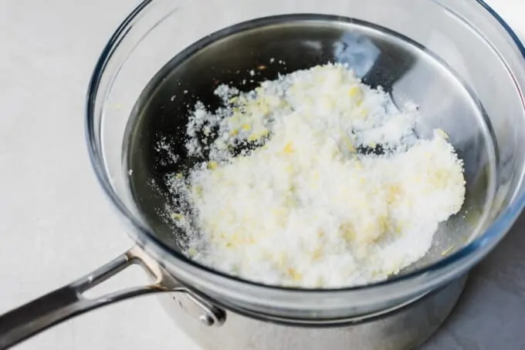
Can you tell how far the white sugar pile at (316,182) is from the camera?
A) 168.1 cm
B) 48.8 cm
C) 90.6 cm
B) 48.8 cm
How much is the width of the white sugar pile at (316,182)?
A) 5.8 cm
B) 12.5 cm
B) 12.5 cm
